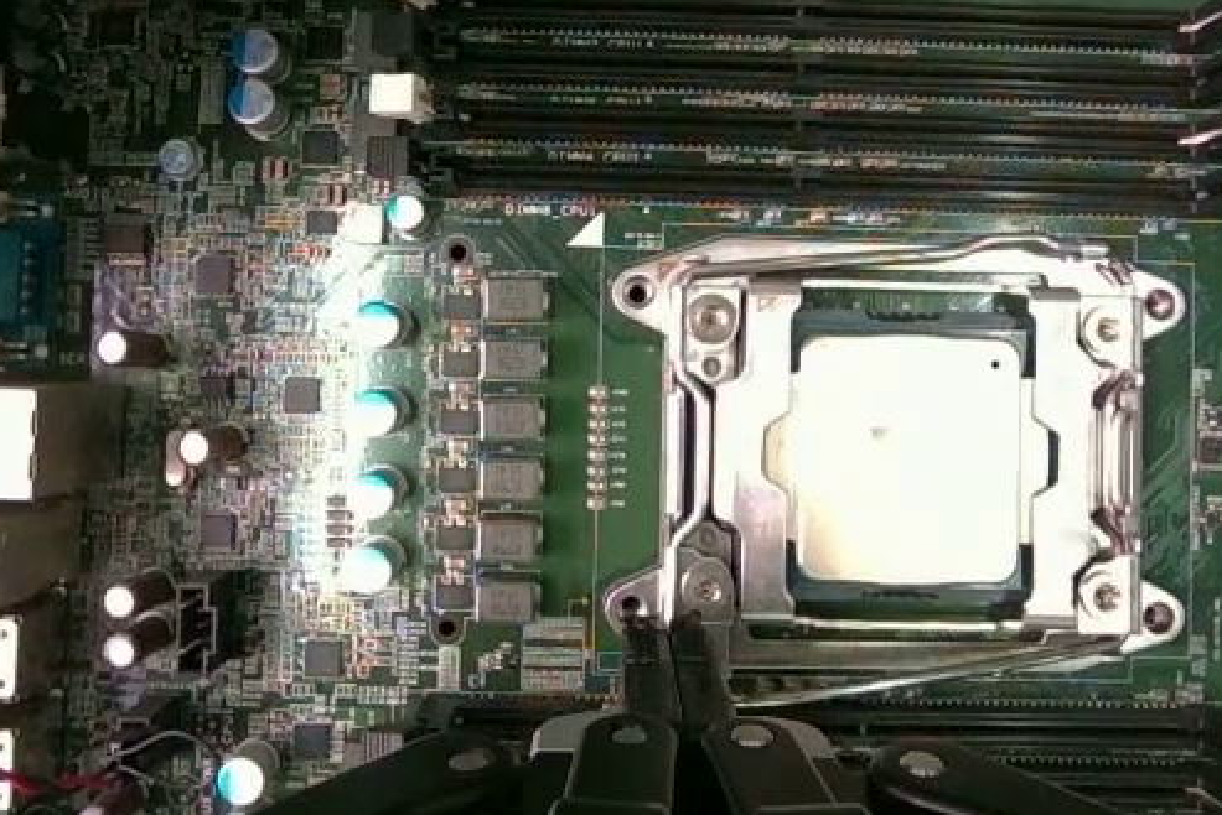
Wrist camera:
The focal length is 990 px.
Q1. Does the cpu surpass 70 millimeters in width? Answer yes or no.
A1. No

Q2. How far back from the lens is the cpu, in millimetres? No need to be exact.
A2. 170

